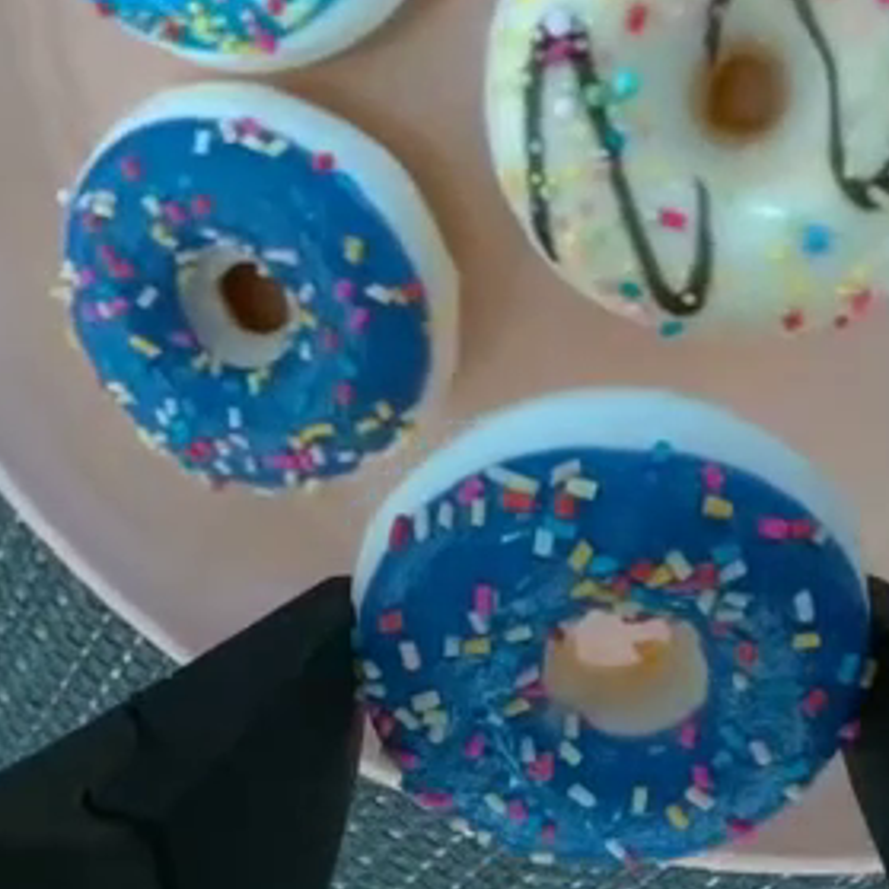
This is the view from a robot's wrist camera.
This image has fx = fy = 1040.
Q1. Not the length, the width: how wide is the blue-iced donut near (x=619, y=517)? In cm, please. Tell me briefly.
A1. The blue-iced donut near (x=619, y=517) is approximately 4.4 cm in width.

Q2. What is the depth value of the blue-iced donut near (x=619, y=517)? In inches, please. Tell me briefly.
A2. The blue-iced donut near (x=619, y=517) sits 3.3 in from the camera.

